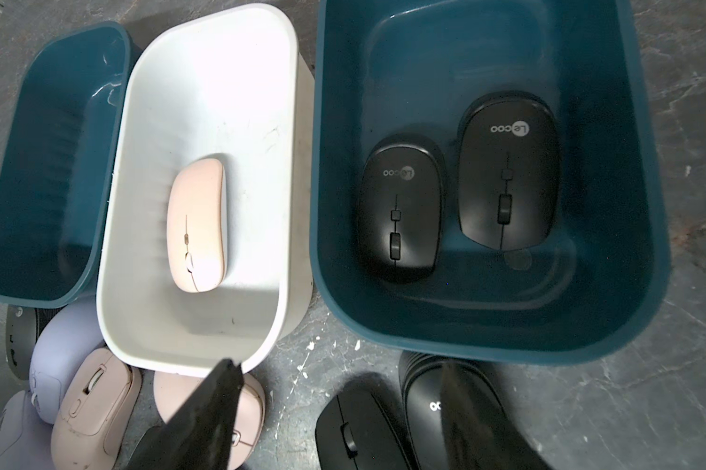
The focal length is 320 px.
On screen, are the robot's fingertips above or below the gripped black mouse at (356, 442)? above
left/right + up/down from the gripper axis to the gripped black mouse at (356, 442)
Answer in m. 0.009 metres right, 0.133 metres down
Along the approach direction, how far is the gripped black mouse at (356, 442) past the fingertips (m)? approximately 0.051 metres
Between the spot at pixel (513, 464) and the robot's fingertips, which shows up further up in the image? the robot's fingertips
